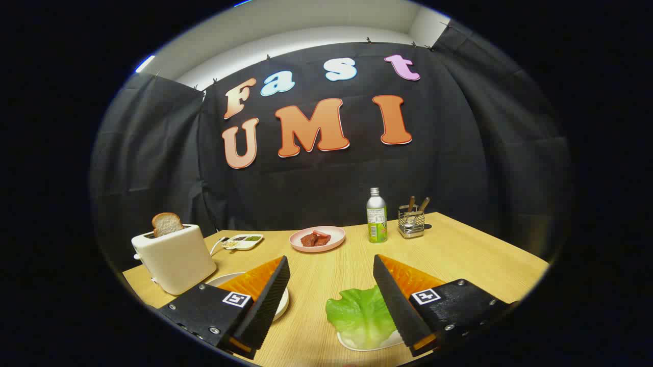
Q1. If I'm looking through this camera, how far away is the pale wooden table located at x=459, y=250? I need it in cm. Reply in plain English.
A1. From the viewpoint of this photo, the pale wooden table located at x=459, y=250 is 34.3 centimeters away.

Q2. Distance of point x=297, y=163 from the lens? I need it in cm. Reply in plain English.
A2. As far as I can tell, point x=297, y=163 is 85.2 centimeters from the camera.

Q3. does point x=279, y=183 exceed 60 centimeters in distance from the camera
A3. yes

